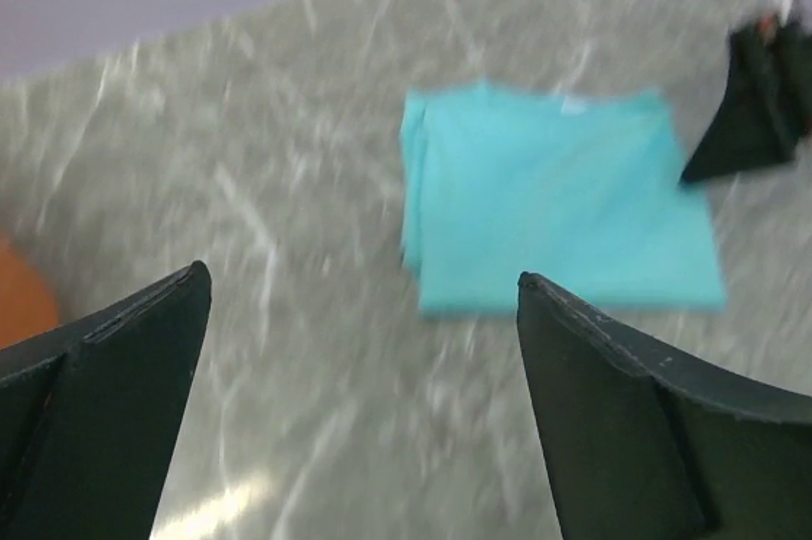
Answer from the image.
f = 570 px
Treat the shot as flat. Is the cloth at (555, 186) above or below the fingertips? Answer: above
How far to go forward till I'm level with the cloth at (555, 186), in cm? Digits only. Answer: 24.8
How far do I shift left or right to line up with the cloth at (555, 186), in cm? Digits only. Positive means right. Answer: 14.8
